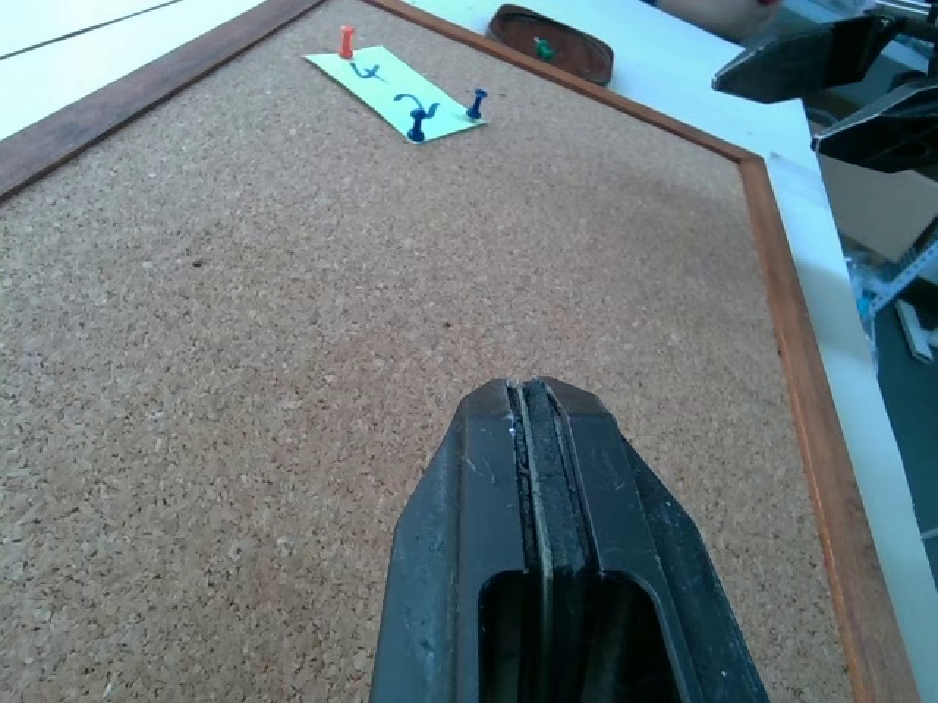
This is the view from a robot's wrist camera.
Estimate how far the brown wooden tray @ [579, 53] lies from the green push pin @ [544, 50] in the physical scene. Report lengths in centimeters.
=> 3.9 cm
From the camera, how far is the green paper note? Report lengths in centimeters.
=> 28.4 cm
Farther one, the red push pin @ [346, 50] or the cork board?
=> the red push pin
